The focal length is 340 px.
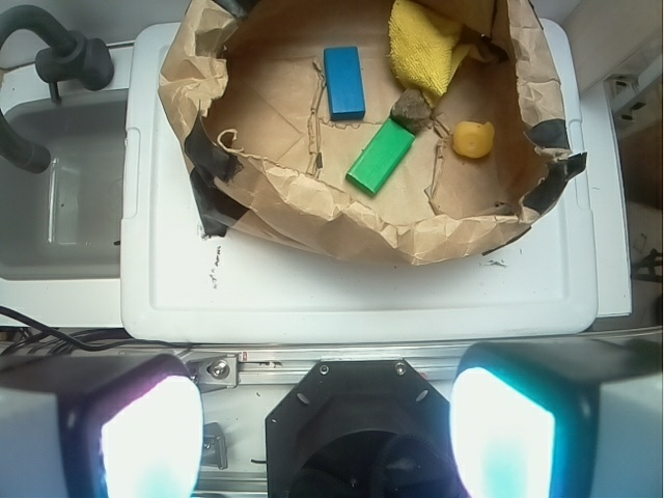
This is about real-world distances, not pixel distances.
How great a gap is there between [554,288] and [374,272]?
167mm

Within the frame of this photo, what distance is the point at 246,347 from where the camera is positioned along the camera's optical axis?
0.30 metres

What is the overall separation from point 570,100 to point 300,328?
0.34 metres

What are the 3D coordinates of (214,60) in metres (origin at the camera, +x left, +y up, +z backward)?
(0.065, 0.124, -0.214)

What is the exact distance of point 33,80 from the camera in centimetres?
35.2

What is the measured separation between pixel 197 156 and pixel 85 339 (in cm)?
24.3

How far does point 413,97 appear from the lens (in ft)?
0.91

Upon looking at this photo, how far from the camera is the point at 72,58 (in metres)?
0.31

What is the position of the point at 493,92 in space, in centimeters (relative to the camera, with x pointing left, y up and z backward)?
(-14.9, 13.5, -27.7)

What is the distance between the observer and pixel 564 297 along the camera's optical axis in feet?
0.98

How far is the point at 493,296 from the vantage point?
0.30 m

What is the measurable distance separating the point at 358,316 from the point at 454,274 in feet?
0.31

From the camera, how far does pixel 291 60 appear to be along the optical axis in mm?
304

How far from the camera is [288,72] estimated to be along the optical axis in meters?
0.30

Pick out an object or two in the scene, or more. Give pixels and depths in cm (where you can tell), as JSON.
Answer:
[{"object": "green block", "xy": [379, 156], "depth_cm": 28.6}, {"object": "blue block", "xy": [344, 80], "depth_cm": 29.1}, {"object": "sink", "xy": [52, 188]}, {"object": "white board", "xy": [353, 280], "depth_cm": 30.1}]
